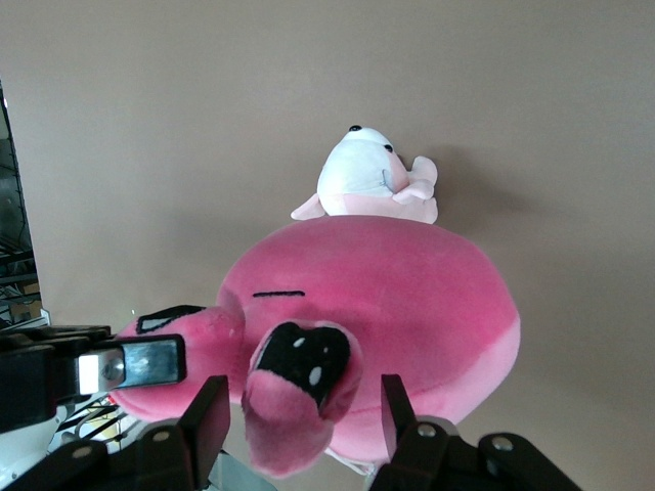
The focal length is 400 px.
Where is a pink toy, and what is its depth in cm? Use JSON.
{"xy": [340, 302], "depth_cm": 19.4}
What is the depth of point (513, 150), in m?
0.477
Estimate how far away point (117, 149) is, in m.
0.942
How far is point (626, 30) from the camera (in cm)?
39.6
